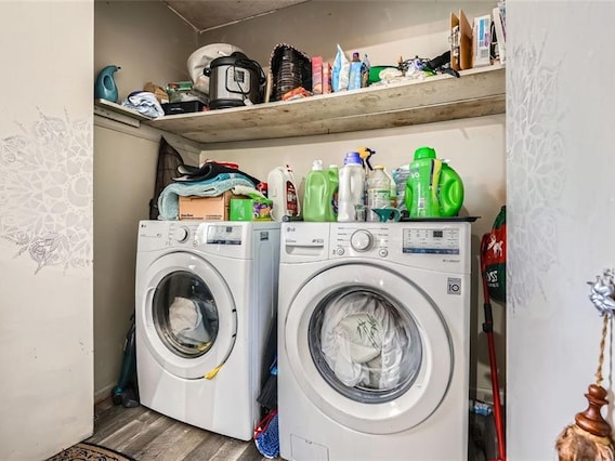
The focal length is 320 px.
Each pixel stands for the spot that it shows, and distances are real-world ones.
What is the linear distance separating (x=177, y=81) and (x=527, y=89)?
215 centimetres

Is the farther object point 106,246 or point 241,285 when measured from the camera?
point 106,246

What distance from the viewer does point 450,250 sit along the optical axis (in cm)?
104

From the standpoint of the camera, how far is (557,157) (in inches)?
26.8

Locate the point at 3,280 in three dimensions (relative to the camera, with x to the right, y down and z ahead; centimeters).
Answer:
(-108, 18, 113)

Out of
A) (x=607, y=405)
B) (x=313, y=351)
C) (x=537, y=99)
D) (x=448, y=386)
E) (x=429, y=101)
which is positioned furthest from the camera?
(x=429, y=101)

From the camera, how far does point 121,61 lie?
1.82 meters

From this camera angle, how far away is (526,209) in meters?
0.84

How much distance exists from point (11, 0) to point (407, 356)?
75.1 inches

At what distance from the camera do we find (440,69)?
4.53 ft

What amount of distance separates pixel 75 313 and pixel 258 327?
770 mm

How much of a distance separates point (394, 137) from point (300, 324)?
123 cm

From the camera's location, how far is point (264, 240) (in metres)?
1.46

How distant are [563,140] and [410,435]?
3.26ft

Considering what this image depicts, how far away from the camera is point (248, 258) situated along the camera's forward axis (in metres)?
1.36

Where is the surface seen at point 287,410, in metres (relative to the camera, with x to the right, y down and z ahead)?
(-0.08, 0.72, 1.27)

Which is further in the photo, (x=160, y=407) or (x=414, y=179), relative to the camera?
(x=160, y=407)

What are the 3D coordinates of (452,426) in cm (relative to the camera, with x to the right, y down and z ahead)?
(47, 64, 104)

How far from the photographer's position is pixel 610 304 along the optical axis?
0.45m

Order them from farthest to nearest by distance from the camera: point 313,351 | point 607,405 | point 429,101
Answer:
point 429,101 > point 313,351 > point 607,405

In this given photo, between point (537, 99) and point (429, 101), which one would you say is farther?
point (429, 101)

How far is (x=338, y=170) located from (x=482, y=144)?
83cm

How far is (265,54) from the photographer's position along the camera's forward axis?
7.18ft
